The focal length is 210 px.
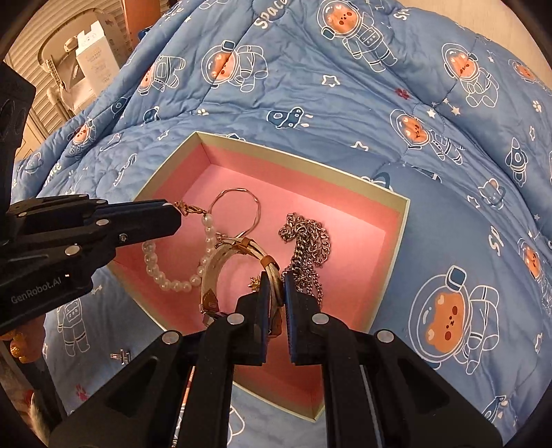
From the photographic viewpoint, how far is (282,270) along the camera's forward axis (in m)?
0.161

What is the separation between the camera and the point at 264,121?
0.854 ft

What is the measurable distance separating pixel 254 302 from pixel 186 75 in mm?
344

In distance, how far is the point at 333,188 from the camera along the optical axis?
159 millimetres

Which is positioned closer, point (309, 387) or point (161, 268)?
point (309, 387)

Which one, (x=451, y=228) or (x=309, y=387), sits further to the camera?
(x=451, y=228)

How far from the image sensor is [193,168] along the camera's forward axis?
20.4 cm

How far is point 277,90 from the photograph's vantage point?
26.6 cm

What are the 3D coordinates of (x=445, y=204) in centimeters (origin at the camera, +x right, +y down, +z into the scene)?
(15.6, -1.7, 14.8)

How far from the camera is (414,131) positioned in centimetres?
22.0

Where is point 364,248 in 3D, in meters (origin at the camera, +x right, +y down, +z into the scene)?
(0.072, 0.021, 0.160)

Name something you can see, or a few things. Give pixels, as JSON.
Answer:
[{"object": "bangle", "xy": [221, 261]}]

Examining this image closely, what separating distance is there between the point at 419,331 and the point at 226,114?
1.116 ft

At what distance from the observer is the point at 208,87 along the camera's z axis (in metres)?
0.276

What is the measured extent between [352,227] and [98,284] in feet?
0.868

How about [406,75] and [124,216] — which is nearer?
[124,216]

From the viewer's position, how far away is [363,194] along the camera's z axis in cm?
14.5

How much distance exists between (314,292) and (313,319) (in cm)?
7.6
